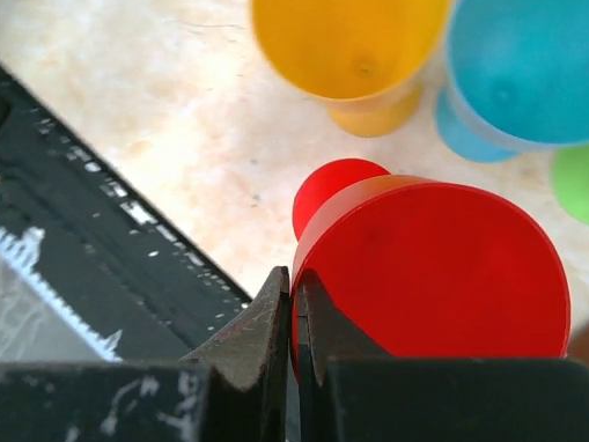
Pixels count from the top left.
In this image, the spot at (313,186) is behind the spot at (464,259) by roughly 12.1cm.
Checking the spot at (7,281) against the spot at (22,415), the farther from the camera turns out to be the spot at (7,281).
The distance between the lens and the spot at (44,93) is 40.9cm.
